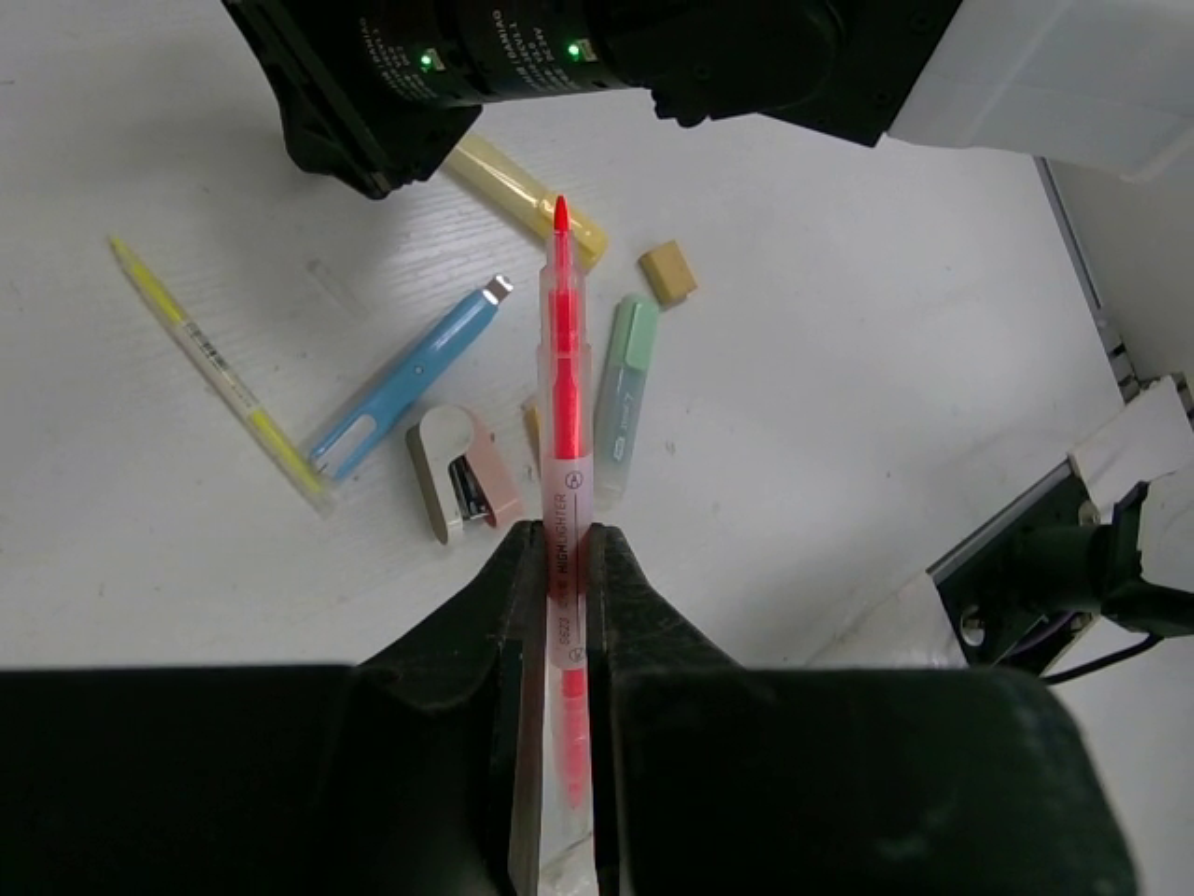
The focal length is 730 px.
Query: How far would I have to move to get from the white-pink eraser at (463,476) to the pale green marker at (624,389) in a straight line?
Result: 4.2in
Query: How far would I have to move to get from the blue pen at (407,379) to the yellow highlighter at (525,195) in a straight line?
Result: 4.8in
Query: How far would I have to move to get from the tan eraser at (668,273) to the uncapped pink highlighter at (566,402) in a straight line?
Result: 12.5in
Query: Would a ruler show the tan eraser at (668,273) as wider than 0.6in?
Result: yep
Query: Give the depth of the white-pink eraser at (463,476) relative to the camera.
Result: 13.7in
Query: Depth-wise, the blue pen at (407,379) or the tan eraser at (668,273): which comes first?
Result: the blue pen
